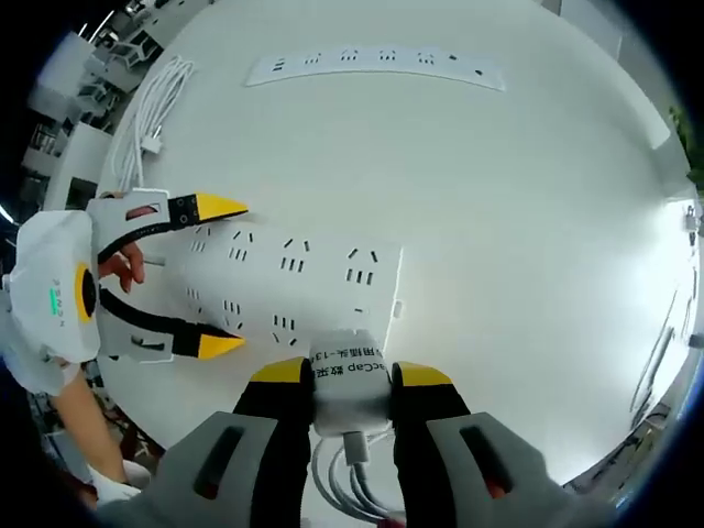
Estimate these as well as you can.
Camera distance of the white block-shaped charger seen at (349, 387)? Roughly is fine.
8 cm
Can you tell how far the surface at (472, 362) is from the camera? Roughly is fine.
16 cm
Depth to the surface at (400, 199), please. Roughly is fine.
17 cm
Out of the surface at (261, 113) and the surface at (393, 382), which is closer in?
The surface at (393, 382)
